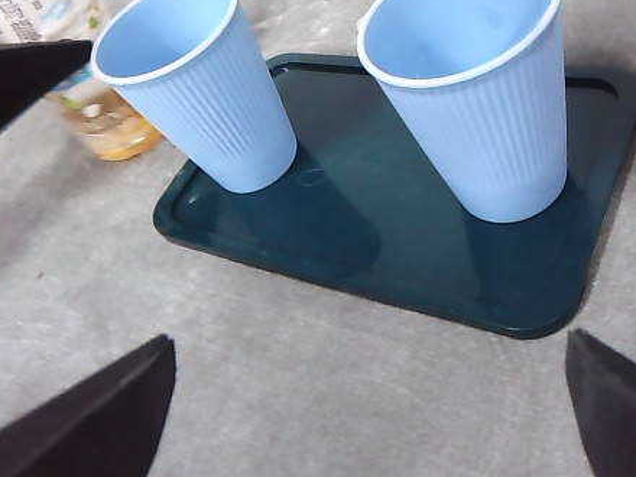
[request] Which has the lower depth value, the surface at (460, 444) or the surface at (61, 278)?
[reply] The surface at (460, 444) is the nearer one.
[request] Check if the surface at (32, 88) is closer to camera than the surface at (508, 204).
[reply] no
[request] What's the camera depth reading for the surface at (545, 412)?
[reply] Approximately 26.5 cm.
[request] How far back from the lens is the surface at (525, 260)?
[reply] About 30.2 cm.
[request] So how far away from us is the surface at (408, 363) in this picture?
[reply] 30.3 cm from the camera.
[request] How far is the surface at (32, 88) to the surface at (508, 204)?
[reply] It's about 28.2 cm.
